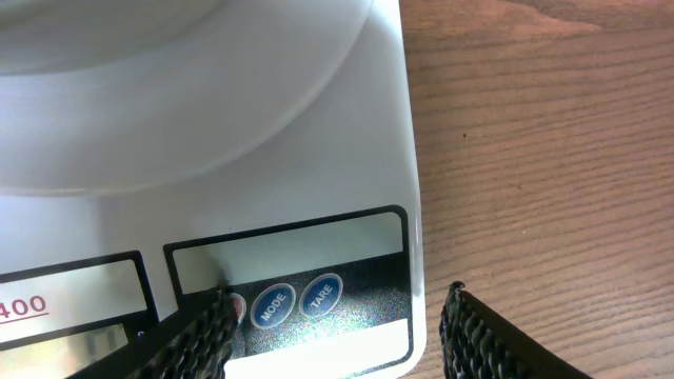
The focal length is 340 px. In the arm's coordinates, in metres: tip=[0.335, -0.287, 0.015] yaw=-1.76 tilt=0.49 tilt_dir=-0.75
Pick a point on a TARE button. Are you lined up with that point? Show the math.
TARE button: pixel (321, 295)
Spot straight below the gripper: (330, 302)
Offset right in the image ≈ -0.003 m
Offset up in the image ≈ 0.003 m
Image right, in the arm's axes = (cos(yaw), sin(yaw)) = (cos(-1.76), sin(-1.76)) = (-0.188, -0.982)
Image up, in the arm's axes = (-sin(yaw), cos(yaw)) = (0.982, -0.188)
Move = offset right × image right + offset up × image up = -0.003 × (-0.188, -0.982) + 0.003 × (0.982, -0.188) = (0.004, 0.002) m
New position = tip + move = (0.335, -0.287) + (0.004, 0.002) = (0.339, -0.285) m
Length of the move = √(0.004² + 0.002²) = 0.004 m
Lined up (within 0.02 m)? 0.004 < 0.02, so yes
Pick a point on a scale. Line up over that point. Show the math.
Scale: pixel (281, 219)
Spot straight below the gripper: (330, 302)
Offset right in the image ≈ -0.015 m
Offset up in the image ≈ 0.026 m
Image right, in the arm's axes = (cos(yaw), sin(yaw)) = (cos(-1.76), sin(-1.76)) = (-0.188, -0.982)
Image up, in the arm's axes = (-sin(yaw), cos(yaw)) = (0.982, -0.188)
Move = offset right × image right + offset up × image up = -0.015 × (-0.188, -0.982) + 0.026 × (0.982, -0.188) = (0.028, 0.010) m
New position = tip + move = (0.335, -0.287) + (0.028, 0.010) = (0.363, -0.277) m
Length of the move = √(0.028² + 0.010²) = 0.030 m
Lined up before moving (within 0.02 m)? 0.030 ≥ 0.02, so no
